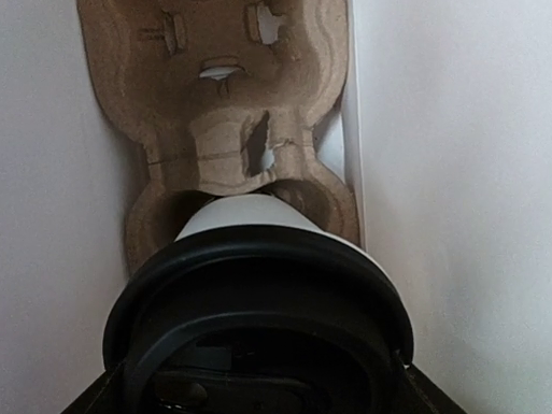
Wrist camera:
- what is distance of the point at [283, 370] to the camera
Tell me briefly.
- About 83 mm.
- In this image, is the point at [86, 393] over 200 mm away from the camera? Yes or no?
- No
- Report the depth value at the point at [189, 303]. Tell me briefly.
- Depth: 81 mm.
- Could you estimate how far the point at [189, 355] is from the camera? Tell me briefly.
- About 80 mm.
- Give an estimate of the distance between the point at [189, 303] and the point at [86, 393]. Answer in a sentence.
- The distance is about 34 mm.
- Looking at this photo, what's the depth of the point at [345, 271]? Answer in a sentence.
- I'd estimate 89 mm.
- How far is it from the point at [86, 397] over to the point at [189, 355]? Tell me briefly.
- Approximately 27 mm.
